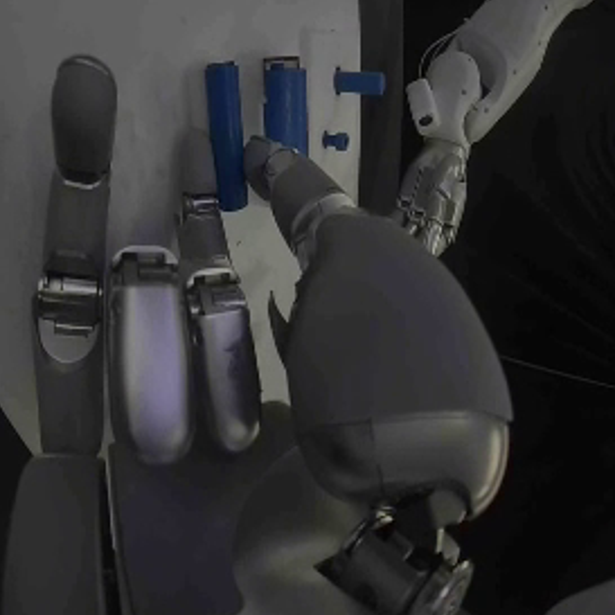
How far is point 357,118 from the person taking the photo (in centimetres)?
32.5

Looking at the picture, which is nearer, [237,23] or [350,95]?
[237,23]

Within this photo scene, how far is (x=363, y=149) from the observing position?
1.246 feet

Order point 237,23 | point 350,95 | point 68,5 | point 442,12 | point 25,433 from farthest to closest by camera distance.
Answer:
point 442,12 → point 350,95 → point 237,23 → point 25,433 → point 68,5

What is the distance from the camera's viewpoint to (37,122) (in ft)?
0.203

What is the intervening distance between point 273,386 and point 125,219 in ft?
0.616

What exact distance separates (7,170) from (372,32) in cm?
43.0

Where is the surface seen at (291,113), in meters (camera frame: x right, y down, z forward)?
(-0.007, -0.082, 0.146)

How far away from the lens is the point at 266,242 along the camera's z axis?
0.677ft

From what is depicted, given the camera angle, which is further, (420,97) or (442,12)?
(442,12)

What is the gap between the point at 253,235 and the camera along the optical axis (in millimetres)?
189

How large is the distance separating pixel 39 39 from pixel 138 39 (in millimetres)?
41

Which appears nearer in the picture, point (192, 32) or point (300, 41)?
point (192, 32)

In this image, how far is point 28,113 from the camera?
58mm

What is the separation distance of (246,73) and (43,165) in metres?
0.103

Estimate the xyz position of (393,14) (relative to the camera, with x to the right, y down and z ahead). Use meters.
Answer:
(0.173, -0.409, 0.429)

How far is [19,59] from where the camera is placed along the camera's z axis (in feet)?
0.162

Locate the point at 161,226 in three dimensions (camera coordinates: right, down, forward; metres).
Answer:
(-0.064, -0.027, 0.121)

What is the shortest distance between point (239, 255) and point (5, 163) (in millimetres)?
135

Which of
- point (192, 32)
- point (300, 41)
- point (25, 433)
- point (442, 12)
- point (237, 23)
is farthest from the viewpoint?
point (442, 12)

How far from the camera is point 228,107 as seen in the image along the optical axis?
116mm

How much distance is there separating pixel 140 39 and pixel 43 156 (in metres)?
0.054

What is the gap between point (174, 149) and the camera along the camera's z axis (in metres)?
0.117
